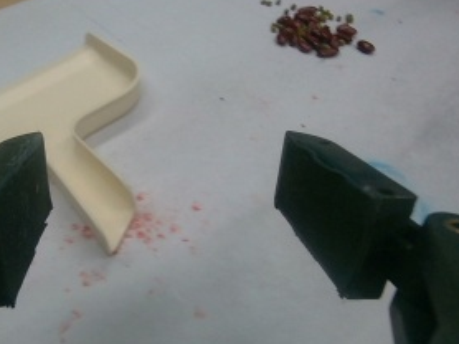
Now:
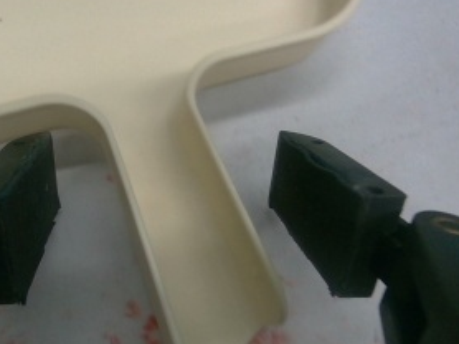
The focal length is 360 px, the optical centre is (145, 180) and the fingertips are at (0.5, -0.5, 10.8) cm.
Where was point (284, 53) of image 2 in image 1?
[117, 106]
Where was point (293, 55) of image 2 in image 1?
[125, 105]
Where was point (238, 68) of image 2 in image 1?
[100, 119]
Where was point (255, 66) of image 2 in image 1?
[107, 116]
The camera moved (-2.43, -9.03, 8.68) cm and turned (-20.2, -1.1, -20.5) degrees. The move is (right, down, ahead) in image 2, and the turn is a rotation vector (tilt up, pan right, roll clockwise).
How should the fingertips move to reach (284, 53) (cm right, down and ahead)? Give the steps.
Same point in image 1: (117, 106)
Lens distortion: small
Corrected for the turn = (117, 106) rotated by (20.2, 1.1, 20.5) degrees = (177, -45)
Disparity in x = 177 - 284 = -107 px
Pixels from centre = 177 - 145 = 32 px
Depth = (focal length × move right - pixels from centre × move ahead) / disparity = (360 × (-2.43) - 32 × 8.68) / (-107) = (-874.8 - 277.76) / (-107) = -1152.56 / (-107) = 10.8 cm
Right of the camera = (x - centre x) × depth / focal length = (284 - 145) × 10.8 / 360 = 4.2 cm
Down from the camera = (y - centre y) × depth / focal length = (53 - 180) × 10.8 / 360 = -3.8 cm
From the fingertips = (right, down, depth) - fingertips = (4.2, -3.8, 10.8) - (0.5, -0.5, 10.8) = (3.7, -3.3, 0.0) cm
Between the fingers? no
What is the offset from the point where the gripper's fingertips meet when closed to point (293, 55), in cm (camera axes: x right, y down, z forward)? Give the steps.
Same point in image 1: (125, 105)
Lens distortion: small
Corrected for the turn = (125, 105) rotated by (20.2, 1.1, 20.5) degrees = (186, -43)
Disparity in x = 186 - 293 = -107 px
Pixels from centre = 186 - 145 = 41 px
Depth = (focal length × move right - pixels from centre × move ahead) / disparity = (360 × (-2.43) - 41 × 8.68) / (-107) = (-874.8 - 355.88) / (-107) = -1230.68 / (-107) = 11.5 cm
Right of the camera = (x - centre x) × depth / focal length = (293 - 145) × 11.5 / 360 = 4.7 cm
Down from the camera = (y - centre y) × depth / focal length = (55 - 180) × 11.5 / 360 = -4.0 cm
From the fingertips = (right, down, depth) - fingertips = (4.7, -4.0, 11.5) - (0.5, -0.5, 10.8) = (4.2, -3.5, 0.7) cm
Between the fingers? no
